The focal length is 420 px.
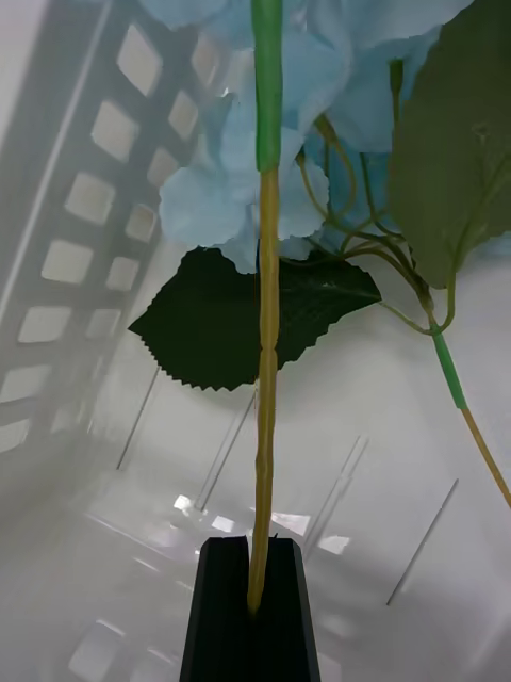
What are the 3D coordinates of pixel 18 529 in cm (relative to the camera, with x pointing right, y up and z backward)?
(-11.0, -8.8, -19.3)

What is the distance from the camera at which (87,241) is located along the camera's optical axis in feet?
0.544

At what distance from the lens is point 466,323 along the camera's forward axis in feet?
0.647

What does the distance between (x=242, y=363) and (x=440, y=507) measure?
0.404 ft

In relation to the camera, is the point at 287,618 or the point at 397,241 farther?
the point at 397,241

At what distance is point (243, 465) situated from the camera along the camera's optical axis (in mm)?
219

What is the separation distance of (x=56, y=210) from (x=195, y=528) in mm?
172

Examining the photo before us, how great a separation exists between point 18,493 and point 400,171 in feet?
0.702

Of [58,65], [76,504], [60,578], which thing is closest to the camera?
[58,65]

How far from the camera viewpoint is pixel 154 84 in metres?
0.160

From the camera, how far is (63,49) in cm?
11.9

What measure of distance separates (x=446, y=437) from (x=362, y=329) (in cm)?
6.7

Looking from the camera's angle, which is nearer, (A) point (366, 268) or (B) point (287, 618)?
(B) point (287, 618)

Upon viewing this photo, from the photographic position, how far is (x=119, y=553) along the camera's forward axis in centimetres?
21.5

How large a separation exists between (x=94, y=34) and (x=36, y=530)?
0.682 feet

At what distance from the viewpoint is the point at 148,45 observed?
148 mm

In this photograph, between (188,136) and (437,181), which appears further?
(188,136)

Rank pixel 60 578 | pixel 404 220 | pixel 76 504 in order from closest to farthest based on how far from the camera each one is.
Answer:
pixel 404 220 < pixel 60 578 < pixel 76 504

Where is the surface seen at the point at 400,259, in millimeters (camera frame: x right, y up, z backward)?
(68, 38, -193)

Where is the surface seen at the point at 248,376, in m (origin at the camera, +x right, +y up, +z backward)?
(-0.002, -0.016, -0.191)

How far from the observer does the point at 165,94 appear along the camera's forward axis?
6.64 inches

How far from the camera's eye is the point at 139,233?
0.198m

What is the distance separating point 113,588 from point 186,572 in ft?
0.129
